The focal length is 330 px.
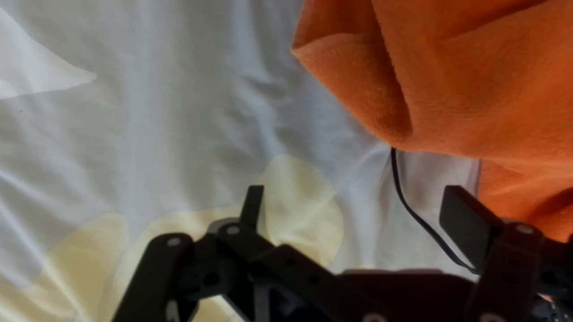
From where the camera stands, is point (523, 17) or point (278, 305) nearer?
point (278, 305)

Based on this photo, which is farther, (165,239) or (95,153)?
(95,153)

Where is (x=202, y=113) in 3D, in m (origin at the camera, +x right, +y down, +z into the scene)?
(-0.059, -0.034, 0.226)

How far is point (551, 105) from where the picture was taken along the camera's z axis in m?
0.16

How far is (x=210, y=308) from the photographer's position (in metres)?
0.25

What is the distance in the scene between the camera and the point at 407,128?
0.17 metres

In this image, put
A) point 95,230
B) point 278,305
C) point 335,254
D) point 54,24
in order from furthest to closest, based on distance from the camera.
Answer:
1. point 335,254
2. point 95,230
3. point 54,24
4. point 278,305

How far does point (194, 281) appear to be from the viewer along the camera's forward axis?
11.0 centimetres

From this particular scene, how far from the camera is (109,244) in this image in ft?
0.76

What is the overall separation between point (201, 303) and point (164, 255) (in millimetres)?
171

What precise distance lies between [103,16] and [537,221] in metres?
0.34

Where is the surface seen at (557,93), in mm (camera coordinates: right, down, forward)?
(134, -34, 164)

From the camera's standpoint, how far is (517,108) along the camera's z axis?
160 millimetres

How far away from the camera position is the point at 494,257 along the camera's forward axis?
0.09m

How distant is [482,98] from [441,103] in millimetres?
20

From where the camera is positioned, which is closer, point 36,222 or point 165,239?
point 165,239

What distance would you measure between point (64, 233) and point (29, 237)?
22 millimetres

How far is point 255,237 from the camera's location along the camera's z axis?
0.364 feet

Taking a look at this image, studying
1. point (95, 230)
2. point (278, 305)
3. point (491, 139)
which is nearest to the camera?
point (278, 305)

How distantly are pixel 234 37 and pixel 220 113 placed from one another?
0.170 ft

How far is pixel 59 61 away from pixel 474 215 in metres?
0.25

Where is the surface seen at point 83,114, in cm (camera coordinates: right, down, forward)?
(-13.4, -3.1, 21.5)

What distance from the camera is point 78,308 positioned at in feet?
0.77
